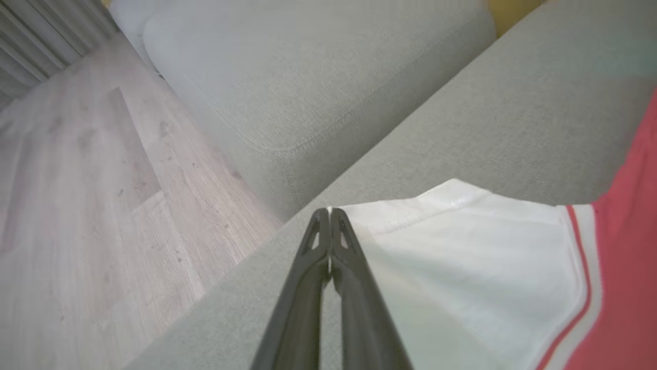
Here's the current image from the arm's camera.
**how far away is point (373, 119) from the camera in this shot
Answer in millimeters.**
approx. 389 millimeters

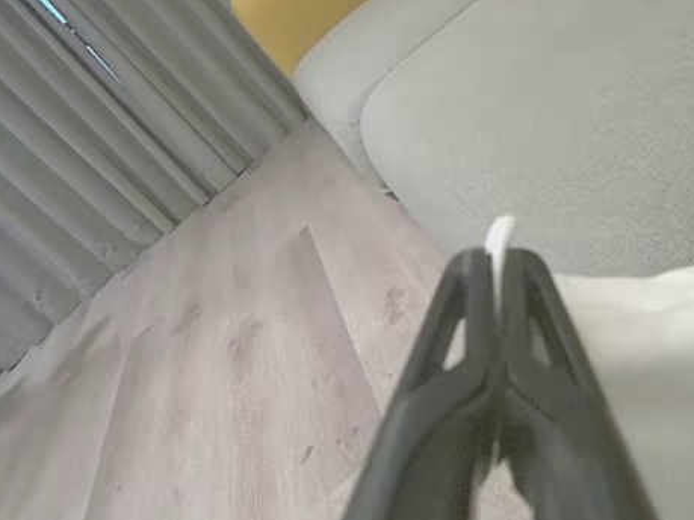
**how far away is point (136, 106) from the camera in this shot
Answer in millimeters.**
approx. 3465 millimeters

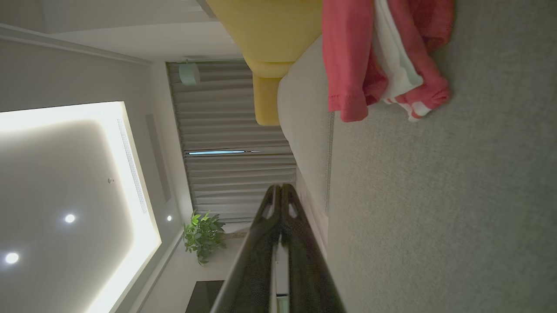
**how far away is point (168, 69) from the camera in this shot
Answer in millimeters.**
approx. 3326 millimeters

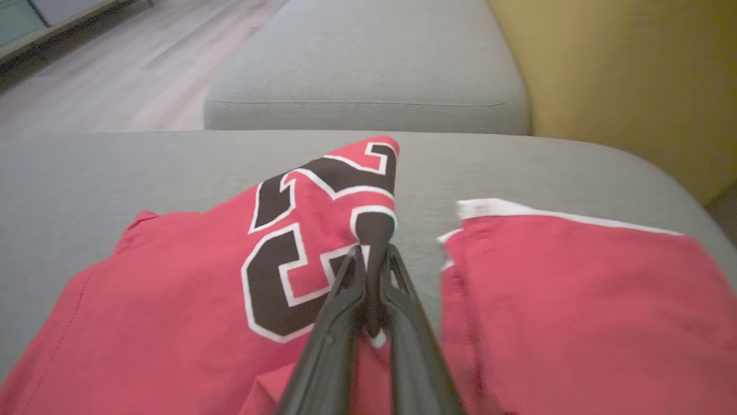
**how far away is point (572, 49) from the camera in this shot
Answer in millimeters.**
approx. 360 millimeters

